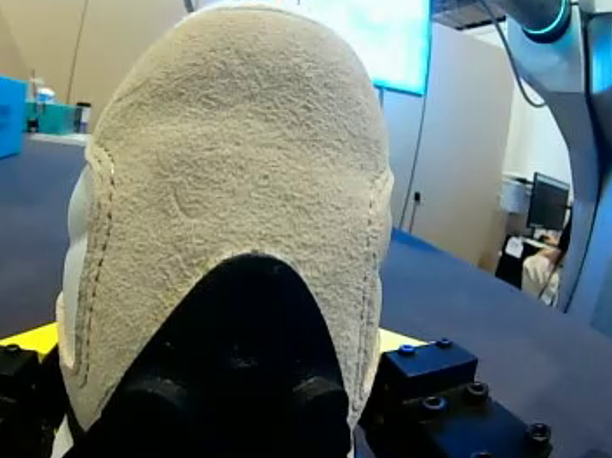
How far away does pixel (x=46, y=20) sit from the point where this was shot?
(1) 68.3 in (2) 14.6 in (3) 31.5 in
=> 1
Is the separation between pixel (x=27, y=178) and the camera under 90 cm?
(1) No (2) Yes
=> 2
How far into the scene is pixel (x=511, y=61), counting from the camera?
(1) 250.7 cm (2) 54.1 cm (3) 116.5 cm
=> 2
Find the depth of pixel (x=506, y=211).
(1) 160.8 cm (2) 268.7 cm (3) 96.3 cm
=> 2
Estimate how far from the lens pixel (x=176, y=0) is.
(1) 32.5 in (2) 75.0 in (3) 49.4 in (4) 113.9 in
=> 2
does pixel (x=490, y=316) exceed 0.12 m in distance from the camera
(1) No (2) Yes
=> 2
